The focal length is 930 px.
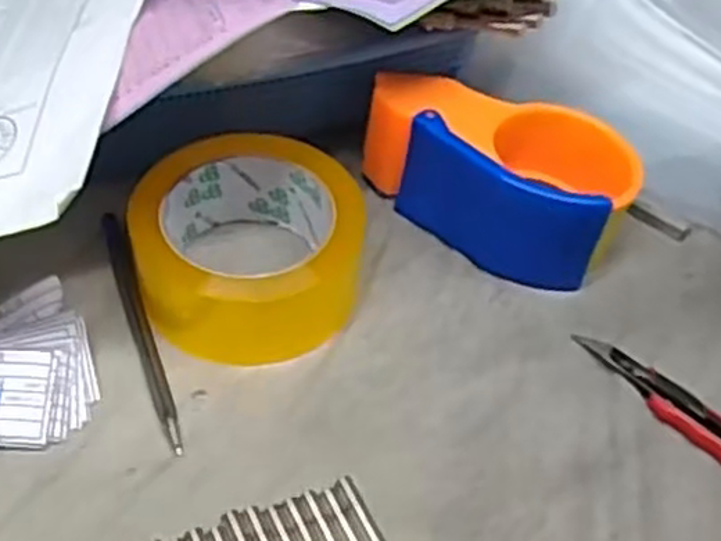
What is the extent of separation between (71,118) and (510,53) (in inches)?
11.24

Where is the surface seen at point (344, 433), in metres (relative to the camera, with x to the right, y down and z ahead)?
(-0.007, 0.070, 0.401)

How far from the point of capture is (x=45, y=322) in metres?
0.422

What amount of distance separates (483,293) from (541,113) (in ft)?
0.308

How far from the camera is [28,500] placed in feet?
1.216

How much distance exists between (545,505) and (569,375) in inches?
2.64

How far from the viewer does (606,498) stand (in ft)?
1.280

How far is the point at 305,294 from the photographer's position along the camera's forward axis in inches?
16.84

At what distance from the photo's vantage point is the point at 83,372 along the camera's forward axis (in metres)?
0.409

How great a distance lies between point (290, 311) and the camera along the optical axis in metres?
0.427

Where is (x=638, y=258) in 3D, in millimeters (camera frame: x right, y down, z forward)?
(141, -6, 478)

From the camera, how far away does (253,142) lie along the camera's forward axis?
44.8 cm

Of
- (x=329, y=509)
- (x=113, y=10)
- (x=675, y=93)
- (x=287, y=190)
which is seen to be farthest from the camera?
(x=675, y=93)

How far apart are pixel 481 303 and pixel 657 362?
0.281 feet

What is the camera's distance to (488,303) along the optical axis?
457 millimetres

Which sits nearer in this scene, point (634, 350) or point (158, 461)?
point (158, 461)

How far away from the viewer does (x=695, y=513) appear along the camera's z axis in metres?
0.388

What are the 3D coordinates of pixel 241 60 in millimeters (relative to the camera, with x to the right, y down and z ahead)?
(-51, -91, 400)

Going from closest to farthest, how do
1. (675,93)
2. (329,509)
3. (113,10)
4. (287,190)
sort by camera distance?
1. (329,509)
2. (113,10)
3. (287,190)
4. (675,93)

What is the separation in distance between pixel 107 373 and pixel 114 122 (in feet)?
0.383

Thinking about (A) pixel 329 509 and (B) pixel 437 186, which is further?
(B) pixel 437 186

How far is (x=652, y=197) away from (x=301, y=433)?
238 millimetres

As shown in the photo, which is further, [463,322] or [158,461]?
[463,322]
